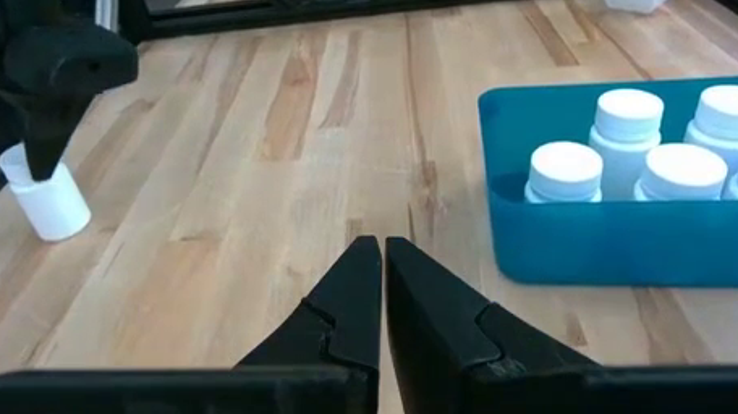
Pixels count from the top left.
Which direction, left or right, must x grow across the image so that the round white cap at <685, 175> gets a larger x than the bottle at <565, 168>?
right

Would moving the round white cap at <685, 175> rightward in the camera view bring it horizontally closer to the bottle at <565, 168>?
no

